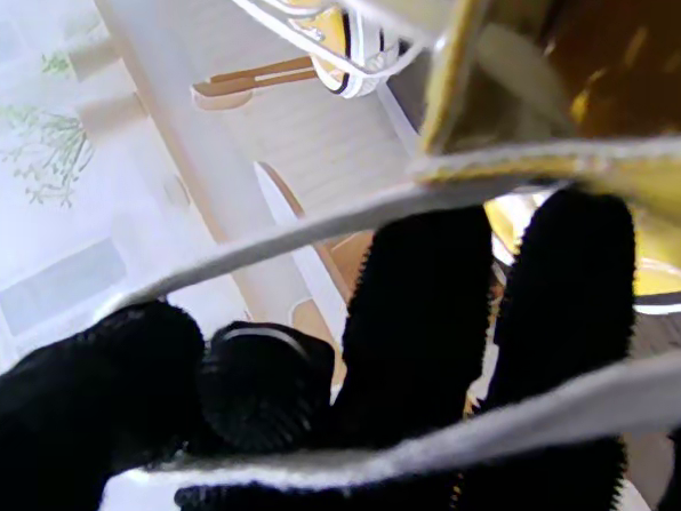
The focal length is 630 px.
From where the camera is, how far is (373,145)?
1.498 ft

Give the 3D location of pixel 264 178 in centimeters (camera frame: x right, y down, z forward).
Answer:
(-5.5, -5.4, 45.4)

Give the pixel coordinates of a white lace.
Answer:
(550,418)

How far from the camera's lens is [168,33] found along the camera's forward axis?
499mm

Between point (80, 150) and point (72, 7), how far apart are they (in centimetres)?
13.0

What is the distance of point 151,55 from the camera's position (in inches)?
19.42

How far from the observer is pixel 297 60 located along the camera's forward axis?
48.5 cm

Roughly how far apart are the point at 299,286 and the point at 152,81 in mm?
202

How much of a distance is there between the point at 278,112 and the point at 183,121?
2.81 inches

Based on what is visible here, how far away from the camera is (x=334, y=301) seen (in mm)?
418

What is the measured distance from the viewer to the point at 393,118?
458mm

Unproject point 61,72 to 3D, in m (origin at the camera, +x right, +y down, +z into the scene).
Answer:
(-0.217, -0.141, 0.493)

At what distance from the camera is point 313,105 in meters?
0.472

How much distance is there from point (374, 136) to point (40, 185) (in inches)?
9.75

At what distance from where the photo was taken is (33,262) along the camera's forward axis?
446 millimetres
